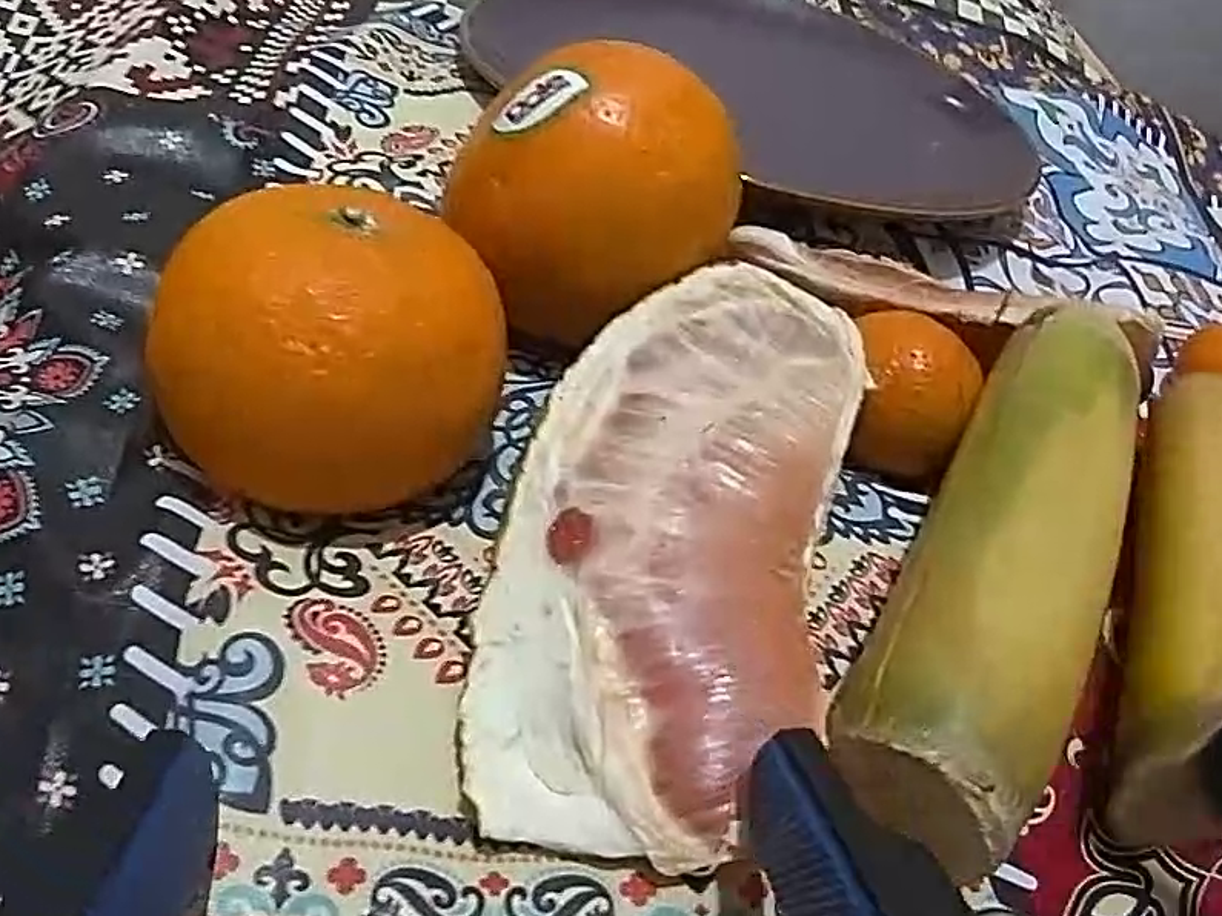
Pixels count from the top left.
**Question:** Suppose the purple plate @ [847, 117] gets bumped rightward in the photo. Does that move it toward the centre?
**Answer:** no

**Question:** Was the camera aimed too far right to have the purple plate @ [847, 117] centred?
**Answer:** no

